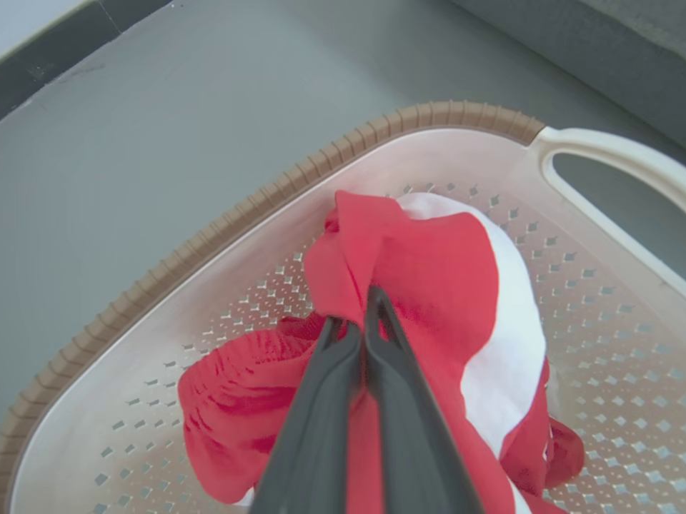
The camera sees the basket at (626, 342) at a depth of 0.176 meters.
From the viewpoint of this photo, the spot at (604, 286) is 0.173 meters away.
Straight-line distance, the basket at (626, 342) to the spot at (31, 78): 0.645 meters.
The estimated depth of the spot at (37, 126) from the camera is 0.424 meters.
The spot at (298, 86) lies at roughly 0.407 meters from the camera.
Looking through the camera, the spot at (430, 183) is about 0.208 meters away.
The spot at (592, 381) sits 0.205 meters from the camera.
